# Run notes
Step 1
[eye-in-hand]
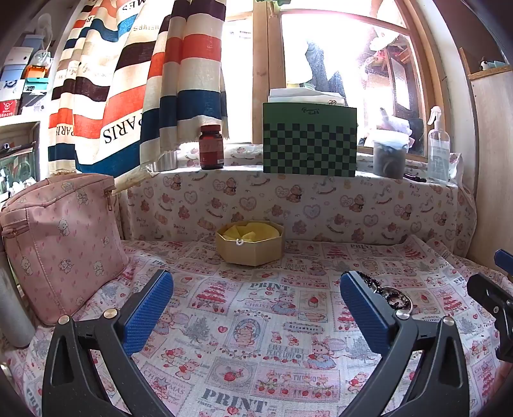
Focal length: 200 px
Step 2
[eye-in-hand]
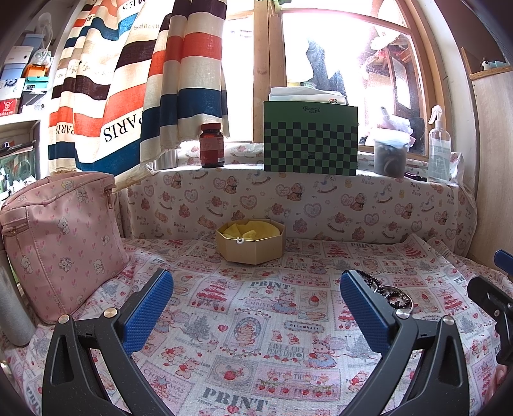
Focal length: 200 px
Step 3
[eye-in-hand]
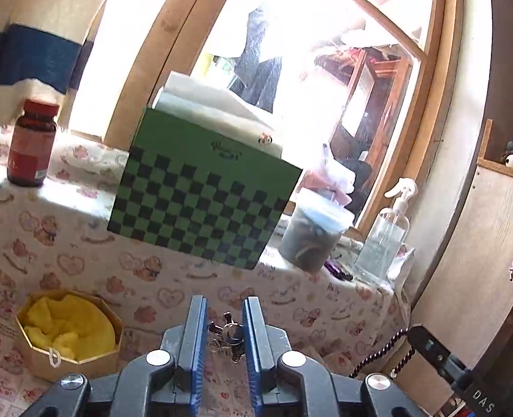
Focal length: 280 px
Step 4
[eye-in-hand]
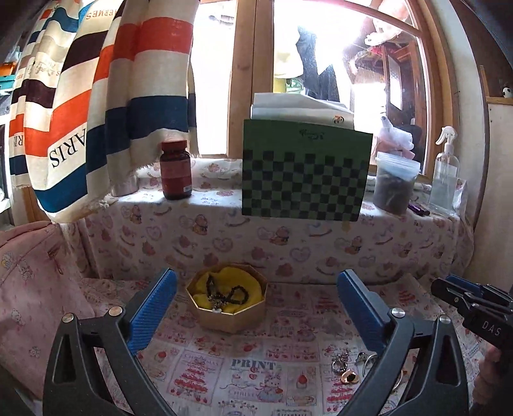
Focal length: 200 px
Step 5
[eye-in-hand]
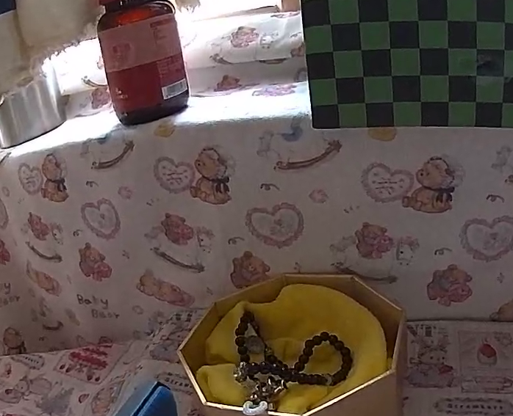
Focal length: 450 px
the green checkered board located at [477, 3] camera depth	7 inches
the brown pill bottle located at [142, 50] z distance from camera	11 inches
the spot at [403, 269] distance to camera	11 inches
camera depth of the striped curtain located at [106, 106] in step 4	7 inches
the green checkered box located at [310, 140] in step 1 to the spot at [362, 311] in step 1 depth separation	10 inches
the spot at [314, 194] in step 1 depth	15 inches
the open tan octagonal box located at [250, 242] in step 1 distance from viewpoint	12 inches
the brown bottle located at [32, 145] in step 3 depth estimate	9 inches
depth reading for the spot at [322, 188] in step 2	15 inches
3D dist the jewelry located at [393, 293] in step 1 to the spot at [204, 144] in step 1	18 inches
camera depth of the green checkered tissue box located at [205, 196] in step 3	11 inches
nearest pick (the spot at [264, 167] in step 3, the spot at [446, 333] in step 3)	the spot at [264, 167] in step 3
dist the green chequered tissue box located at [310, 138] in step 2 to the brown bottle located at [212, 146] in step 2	8 inches
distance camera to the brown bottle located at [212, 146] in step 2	16 inches
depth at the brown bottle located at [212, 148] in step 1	16 inches
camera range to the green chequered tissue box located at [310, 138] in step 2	13 inches
